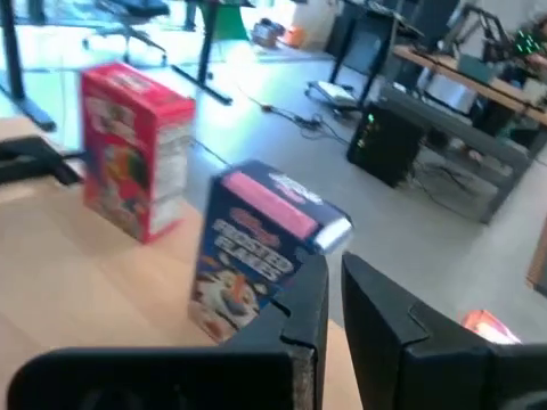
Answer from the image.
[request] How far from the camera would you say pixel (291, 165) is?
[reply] About 2535 mm.
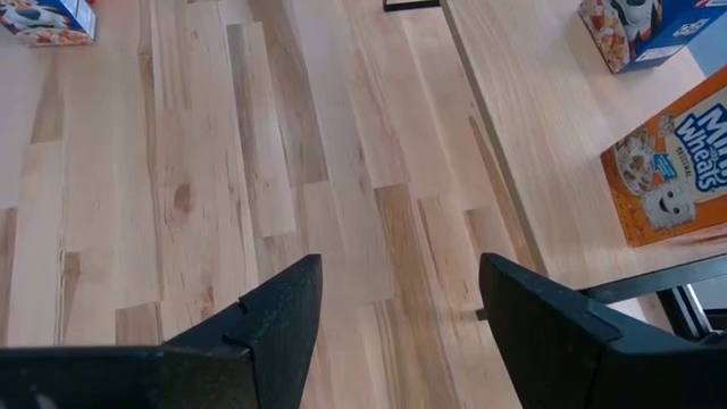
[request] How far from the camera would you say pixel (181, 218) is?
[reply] About 375 mm.
